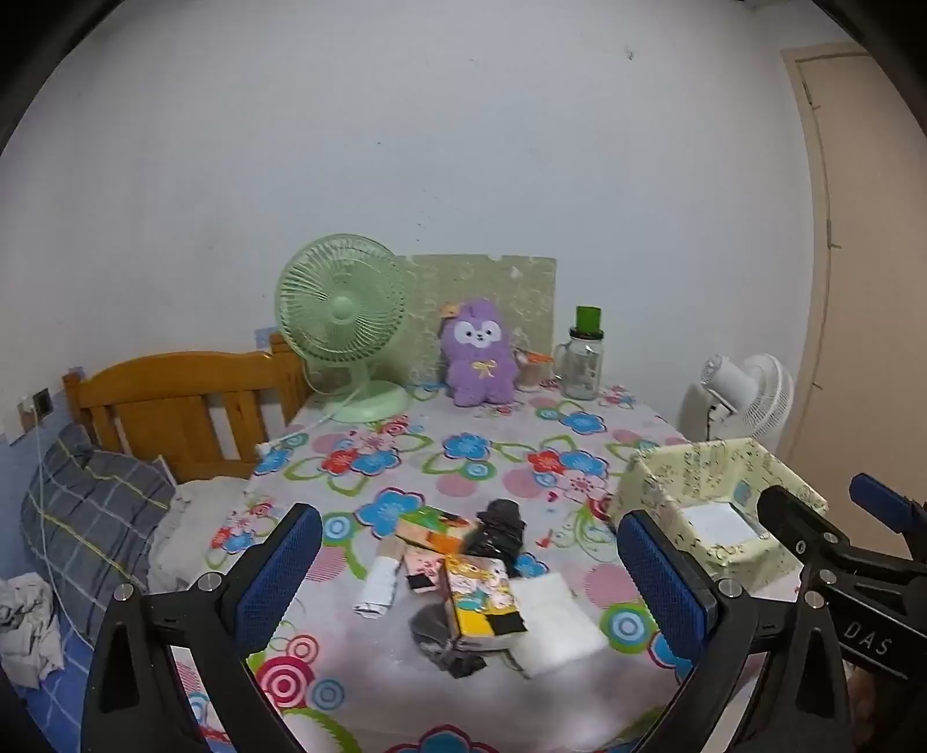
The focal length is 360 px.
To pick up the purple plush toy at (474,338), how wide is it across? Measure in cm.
12.7 centimetres wide.
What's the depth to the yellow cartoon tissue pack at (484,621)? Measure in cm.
Approximately 20.9 centimetres.
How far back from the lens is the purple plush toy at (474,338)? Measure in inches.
Close to 26.9 inches.
